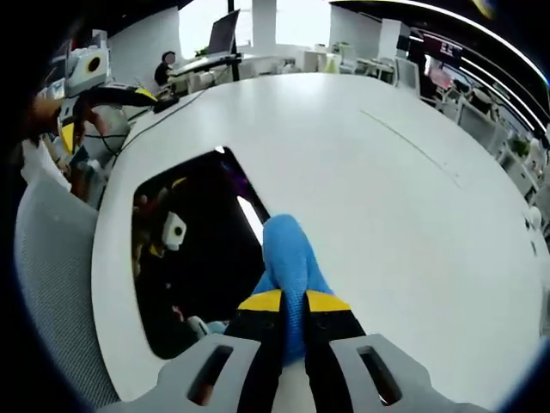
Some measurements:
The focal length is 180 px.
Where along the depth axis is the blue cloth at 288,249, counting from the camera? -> Around 124 millimetres
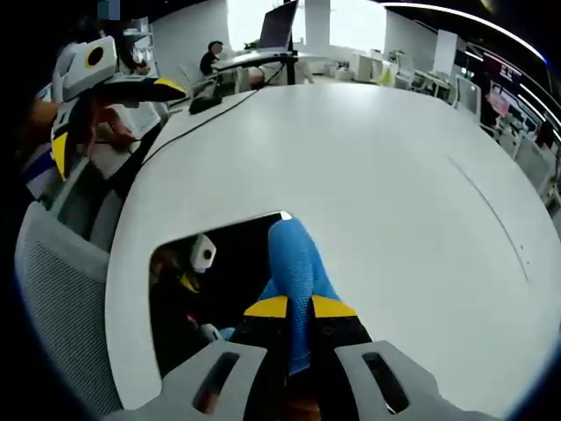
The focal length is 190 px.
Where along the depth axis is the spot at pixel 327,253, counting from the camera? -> Around 153 millimetres
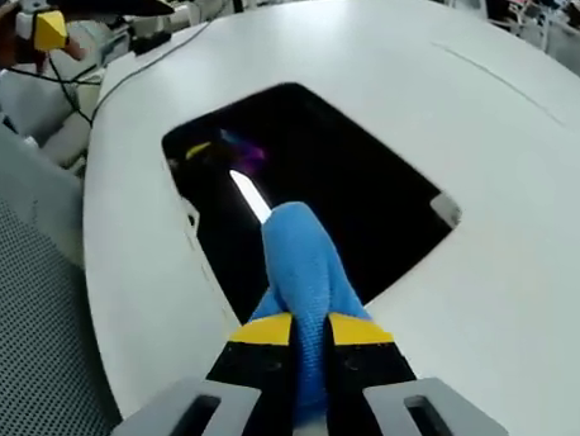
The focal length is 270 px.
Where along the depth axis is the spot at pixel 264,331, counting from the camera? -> Around 94 millimetres
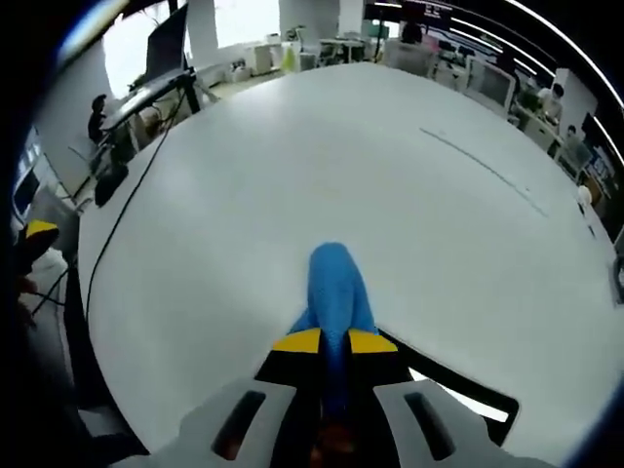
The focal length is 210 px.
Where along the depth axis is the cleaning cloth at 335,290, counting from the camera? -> Around 120 millimetres
